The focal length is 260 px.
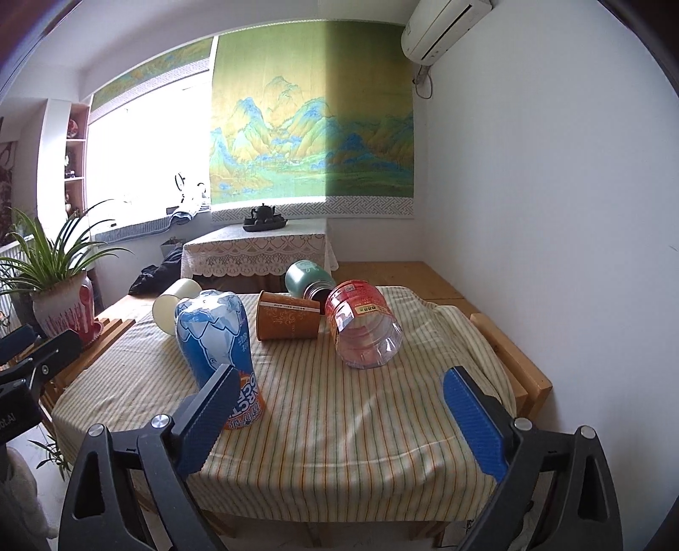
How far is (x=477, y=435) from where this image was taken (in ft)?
0.229

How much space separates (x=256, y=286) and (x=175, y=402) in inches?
46.68

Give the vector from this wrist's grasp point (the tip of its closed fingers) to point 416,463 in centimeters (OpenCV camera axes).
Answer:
(6.3, 10.7, 5.2)

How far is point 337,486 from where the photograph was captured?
0.168m

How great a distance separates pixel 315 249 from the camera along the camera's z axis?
113.1 centimetres

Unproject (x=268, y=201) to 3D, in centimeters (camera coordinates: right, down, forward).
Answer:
(-50.4, -64.3, 169.5)

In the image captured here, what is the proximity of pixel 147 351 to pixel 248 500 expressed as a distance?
28.5 centimetres

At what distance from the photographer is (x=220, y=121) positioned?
142.6 cm

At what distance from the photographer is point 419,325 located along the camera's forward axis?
15.68 inches

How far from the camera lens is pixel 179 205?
5.659 ft

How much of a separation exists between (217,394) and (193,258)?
126.4 cm

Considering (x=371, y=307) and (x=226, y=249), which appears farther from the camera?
(x=226, y=249)

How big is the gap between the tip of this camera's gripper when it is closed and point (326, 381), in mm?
175

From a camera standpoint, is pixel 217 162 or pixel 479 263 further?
pixel 217 162

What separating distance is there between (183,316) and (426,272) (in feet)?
5.384

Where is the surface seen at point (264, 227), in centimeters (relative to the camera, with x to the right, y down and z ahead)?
(-39.5, -33.9, 128.0)

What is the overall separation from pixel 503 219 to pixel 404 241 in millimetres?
991

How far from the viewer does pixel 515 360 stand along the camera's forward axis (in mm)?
332

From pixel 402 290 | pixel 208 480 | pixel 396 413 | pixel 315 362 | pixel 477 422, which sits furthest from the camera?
pixel 402 290

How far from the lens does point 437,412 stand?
0.759 feet

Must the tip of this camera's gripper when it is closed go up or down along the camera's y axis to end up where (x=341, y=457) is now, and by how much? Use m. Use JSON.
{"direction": "down", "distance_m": 0.105}

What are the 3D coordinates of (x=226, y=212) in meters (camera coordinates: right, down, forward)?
(-0.811, -0.574, 1.677)

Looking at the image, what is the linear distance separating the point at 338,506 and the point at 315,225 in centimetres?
132.0

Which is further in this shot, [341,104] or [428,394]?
[341,104]

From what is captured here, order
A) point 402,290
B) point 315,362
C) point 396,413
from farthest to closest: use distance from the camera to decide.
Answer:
point 402,290
point 315,362
point 396,413

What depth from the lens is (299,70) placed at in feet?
4.311

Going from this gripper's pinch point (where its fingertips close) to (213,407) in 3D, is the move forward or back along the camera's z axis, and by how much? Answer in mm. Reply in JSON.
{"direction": "back", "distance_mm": 51}
